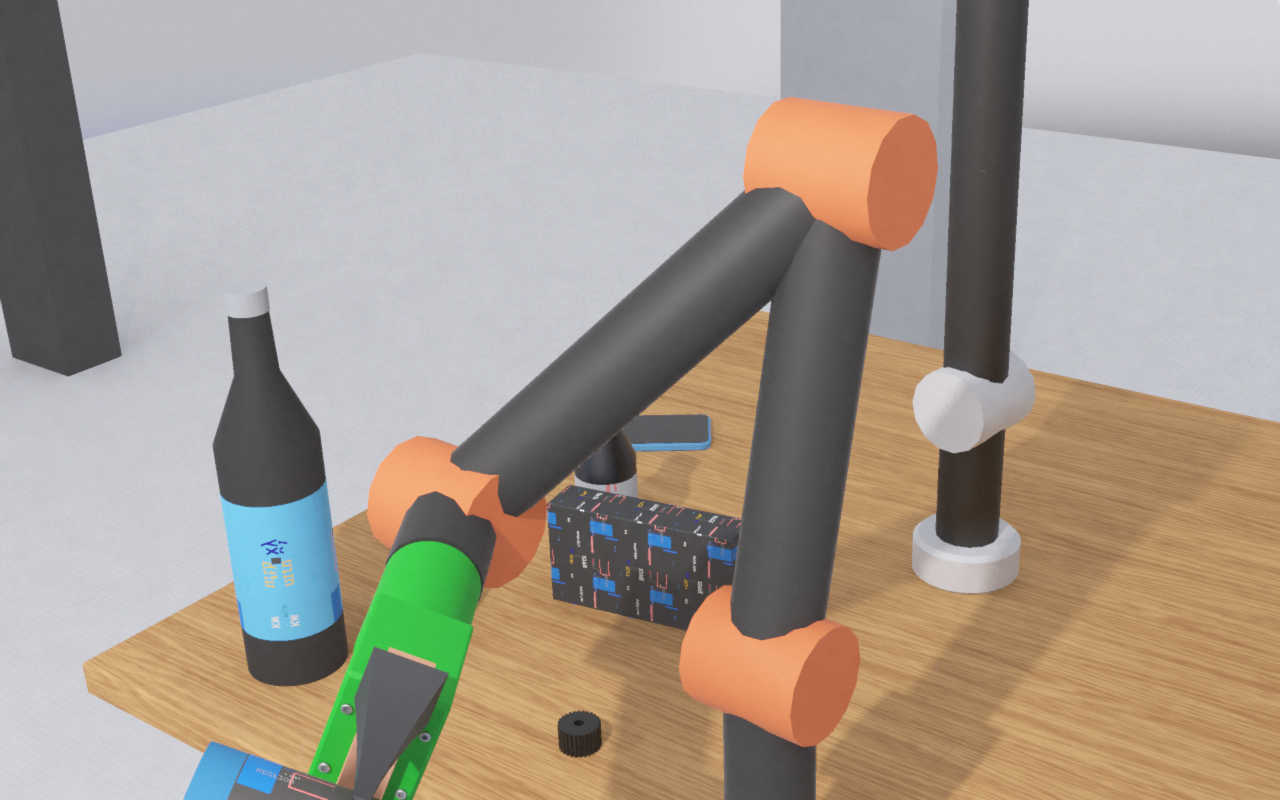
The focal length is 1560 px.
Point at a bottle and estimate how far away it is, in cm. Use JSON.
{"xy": [276, 508], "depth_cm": 109.9}
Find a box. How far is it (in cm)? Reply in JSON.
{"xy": [638, 555], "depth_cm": 120.1}
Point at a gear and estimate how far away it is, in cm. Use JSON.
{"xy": [579, 734], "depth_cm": 105.9}
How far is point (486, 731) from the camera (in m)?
1.097
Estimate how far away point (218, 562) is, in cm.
291.2
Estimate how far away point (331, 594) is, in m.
1.153
